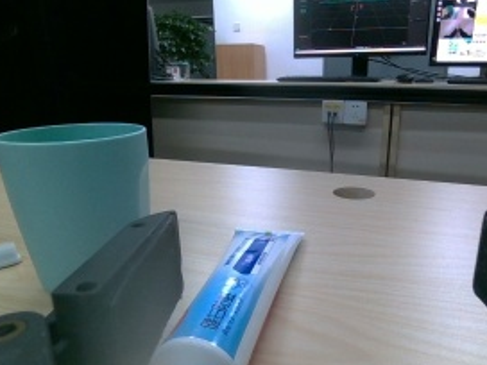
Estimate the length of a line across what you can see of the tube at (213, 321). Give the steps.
Physical size ≈ 3.3 cm
Endpoints: (188, 311), (256, 339)
Apparent size = √((256 - 188)² + (339 - 311)²) = 74 px
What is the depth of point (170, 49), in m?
2.23
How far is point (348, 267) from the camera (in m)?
0.29
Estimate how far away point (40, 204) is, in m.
0.22
